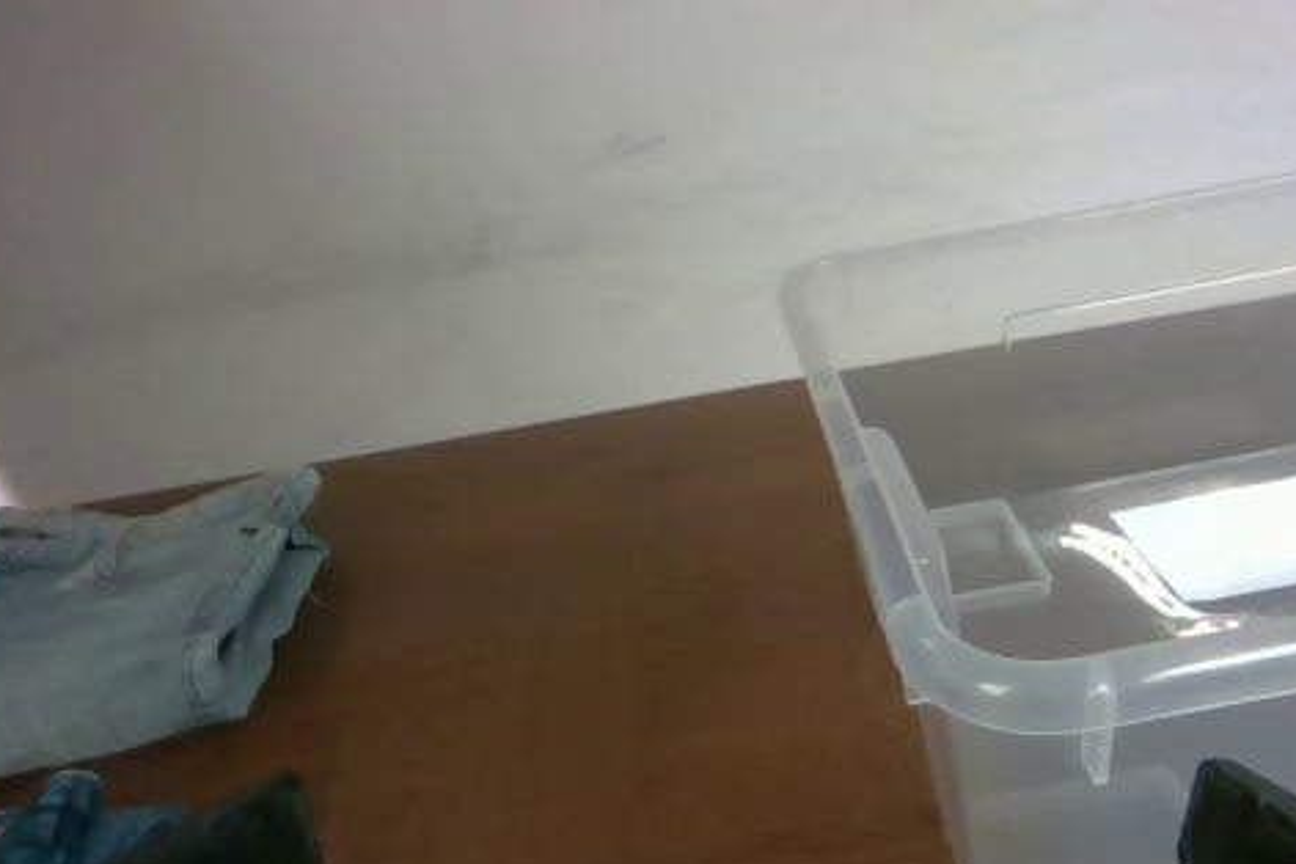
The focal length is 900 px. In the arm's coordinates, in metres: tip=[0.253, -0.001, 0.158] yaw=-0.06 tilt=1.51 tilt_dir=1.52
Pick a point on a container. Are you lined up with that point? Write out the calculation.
Container: pixel (1228, 416)
Where the gripper would land if it went straight down: below the image
Gap right in the image ~ 0.212 m
Gap up in the image ~ 0.328 m
Image right, in the arm's axes = (cos(yaw), sin(yaw)) = (cos(-0.06), sin(-0.06)) = (0.998, -0.060)
Image up, in the arm's axes = (-sin(yaw), cos(yaw)) = (0.060, 0.998)
Move = gap right * image right + gap up * image up = 0.212 * (0.998, -0.060) + 0.328 * (0.060, 0.998) = (0.231, 0.315) m
Target = tip + move = (0.253, -0.001) + (0.231, 0.315) = (0.484, 0.314) m
Length of the move = sqrt(0.231**2 + 0.315**2) = 0.391 m
Lined up (within 0.02 m)? 0.391 >= 0.02, so no
